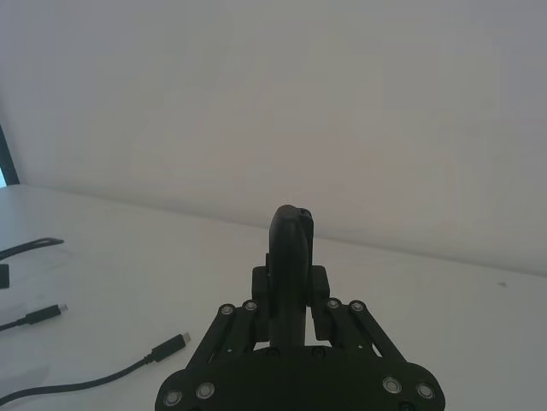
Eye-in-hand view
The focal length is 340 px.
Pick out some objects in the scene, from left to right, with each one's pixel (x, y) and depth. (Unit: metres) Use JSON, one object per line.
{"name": "black plastic part", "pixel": [7, 167], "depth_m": 0.712}
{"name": "black plastic part", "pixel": [50, 312], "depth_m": 0.340}
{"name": "black plastic part", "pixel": [176, 343], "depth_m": 0.295}

